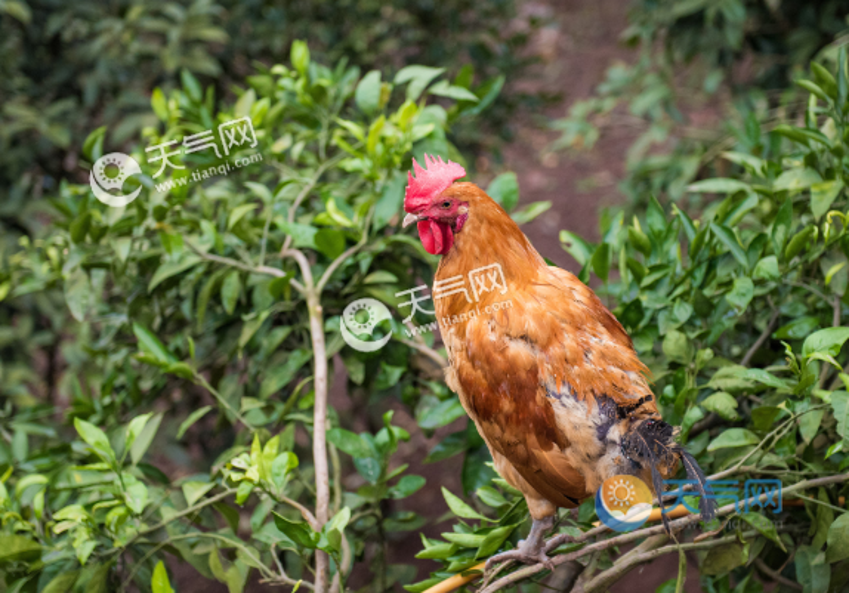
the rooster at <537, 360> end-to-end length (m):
0.440
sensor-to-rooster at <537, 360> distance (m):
0.854
